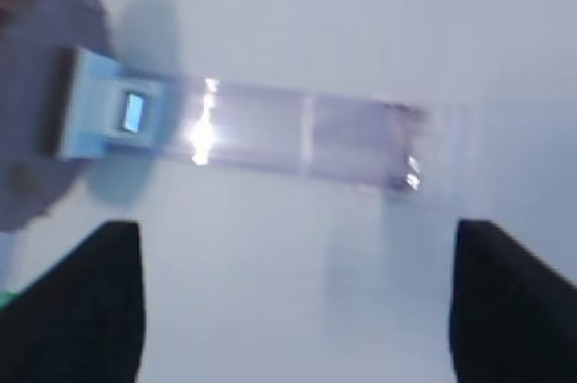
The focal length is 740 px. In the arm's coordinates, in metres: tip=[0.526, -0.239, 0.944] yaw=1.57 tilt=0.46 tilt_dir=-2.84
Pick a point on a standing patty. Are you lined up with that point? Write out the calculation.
Standing patty: pixel (15, 115)
Where the gripper would land: (355, 209)
Error right in the image ≈ -0.096 m
Error up in the image ≈ 0.031 m
Image right, in the arm's axes = (cos(yaw), sin(yaw)) = (cos(1.57), sin(1.57)) = (0.001, 1.000)
Image up, in the arm's axes = (-sin(yaw), cos(yaw)) = (-1.000, 0.001)
Move = error right × image right + error up × image up = -0.096 × (0.001, 1.000) + 0.031 × (-1.000, 0.001) = (-0.031, -0.096) m
Goal = tip + move = (0.526, -0.239) + (-0.031, -0.096) = (0.495, -0.335) m
Length of the move = √((-0.031)² + (-0.096)²) = 0.101 m
Lined up (within 0.02 m)? 0.101 ≥ 0.02, so no
